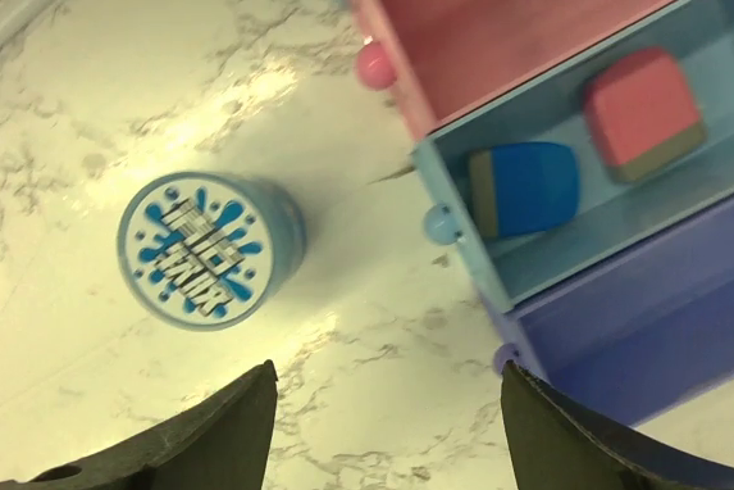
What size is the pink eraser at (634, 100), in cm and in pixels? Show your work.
Actual size ≈ 5.1 cm
Edge pixels: (616, 63), (665, 162)
Size in the image = √((665 - 616)² + (162 - 63)²) = 110 px
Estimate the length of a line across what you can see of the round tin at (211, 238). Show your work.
Actual size ≈ 6.3 cm
Edge pixels: (206, 329), (215, 172)
Size in the image = √((215 - 206)² + (329 - 172)²) = 157 px
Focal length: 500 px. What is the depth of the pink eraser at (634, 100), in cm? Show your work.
Depth = focal length · actual size / size in the image = 500 · 5.1 / 110 = 23.2 cm
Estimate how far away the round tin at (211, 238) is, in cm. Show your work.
Depth = focal length · actual size / size in the image = 500 · 6.3 / 157 = 20.1 cm
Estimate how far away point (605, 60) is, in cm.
21.8
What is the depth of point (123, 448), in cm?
8.8
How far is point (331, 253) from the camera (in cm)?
26.9
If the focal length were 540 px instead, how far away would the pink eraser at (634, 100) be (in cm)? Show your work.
Depth = focal length · actual size / size in the image = 540 · 5.1 / 110 = 25.0 cm
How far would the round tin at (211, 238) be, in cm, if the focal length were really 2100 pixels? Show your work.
Depth = focal length · actual size / size in the image = 2100 · 6.3 / 157 = 84.3 cm
